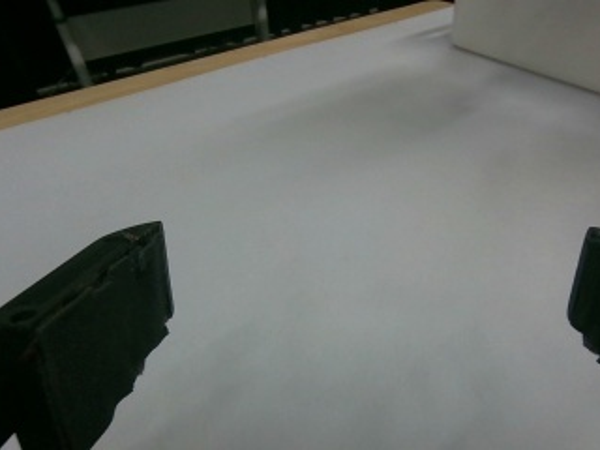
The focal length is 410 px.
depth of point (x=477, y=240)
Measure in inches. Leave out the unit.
8.7
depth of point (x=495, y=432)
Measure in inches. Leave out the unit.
5.8
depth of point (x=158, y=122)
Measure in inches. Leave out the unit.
13.6
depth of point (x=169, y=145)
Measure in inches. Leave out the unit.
12.5
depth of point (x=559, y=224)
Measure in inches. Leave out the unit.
9.0
